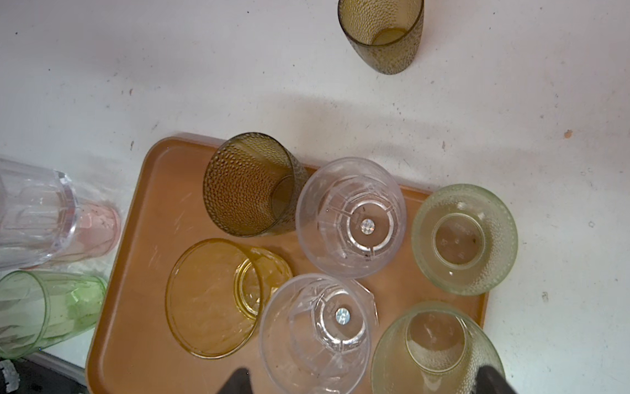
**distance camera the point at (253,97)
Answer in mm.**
419

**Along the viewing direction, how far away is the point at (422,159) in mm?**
349

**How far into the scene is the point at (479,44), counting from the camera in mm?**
343

